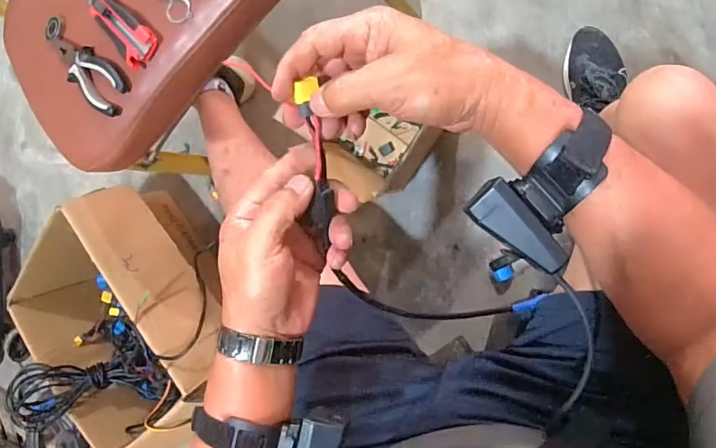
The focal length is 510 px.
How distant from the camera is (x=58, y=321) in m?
0.921

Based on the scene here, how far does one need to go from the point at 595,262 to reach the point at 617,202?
0.156 feet

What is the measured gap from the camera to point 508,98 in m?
0.280

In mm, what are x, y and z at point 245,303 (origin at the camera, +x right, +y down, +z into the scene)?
(-73, 51, 322)

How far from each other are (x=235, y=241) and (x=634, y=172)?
0.256 m

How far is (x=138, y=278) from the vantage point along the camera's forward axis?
2.456 feet

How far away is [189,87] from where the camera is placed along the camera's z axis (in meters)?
0.495

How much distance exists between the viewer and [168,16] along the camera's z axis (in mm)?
450

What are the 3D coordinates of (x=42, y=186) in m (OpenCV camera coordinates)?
(-0.869, -0.126, 1.212)

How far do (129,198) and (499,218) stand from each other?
2.355 feet

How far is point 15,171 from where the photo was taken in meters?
1.236

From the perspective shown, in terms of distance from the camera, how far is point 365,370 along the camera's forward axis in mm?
523

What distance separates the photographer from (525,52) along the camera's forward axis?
2.488 ft

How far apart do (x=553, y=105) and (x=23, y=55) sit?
0.635 m

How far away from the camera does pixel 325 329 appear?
0.563 m

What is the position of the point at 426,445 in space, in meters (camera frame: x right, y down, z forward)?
(0.058, 0.179, 0.383)
